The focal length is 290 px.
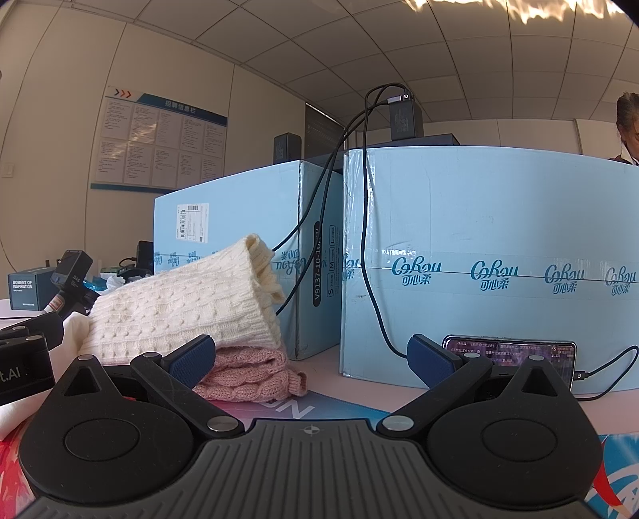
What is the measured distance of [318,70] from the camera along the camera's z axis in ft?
8.455

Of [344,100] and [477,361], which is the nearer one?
[477,361]

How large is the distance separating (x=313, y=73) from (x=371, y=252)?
3035 millimetres

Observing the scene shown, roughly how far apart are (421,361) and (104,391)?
0.386 feet

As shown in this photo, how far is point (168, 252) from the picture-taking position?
62.0cm

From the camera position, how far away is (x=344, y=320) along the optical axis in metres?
0.349

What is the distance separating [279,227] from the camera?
1.326 feet

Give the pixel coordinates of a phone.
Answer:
(511, 351)

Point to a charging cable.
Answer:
(363, 239)

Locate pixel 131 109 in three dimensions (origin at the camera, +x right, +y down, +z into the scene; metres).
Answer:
(-1.304, -1.148, 1.677)

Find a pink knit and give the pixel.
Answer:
(247, 375)

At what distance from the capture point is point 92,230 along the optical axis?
158.2 centimetres

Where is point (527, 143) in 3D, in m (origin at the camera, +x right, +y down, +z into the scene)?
(2.842, -1.594, 2.855)

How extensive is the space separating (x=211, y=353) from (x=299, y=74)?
3241 millimetres

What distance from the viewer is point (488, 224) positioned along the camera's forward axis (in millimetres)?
269

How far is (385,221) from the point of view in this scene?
0.319 meters

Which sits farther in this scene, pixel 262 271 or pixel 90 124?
pixel 90 124

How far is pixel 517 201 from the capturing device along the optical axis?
252 mm

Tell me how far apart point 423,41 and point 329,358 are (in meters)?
2.697

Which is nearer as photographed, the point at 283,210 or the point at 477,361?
the point at 477,361
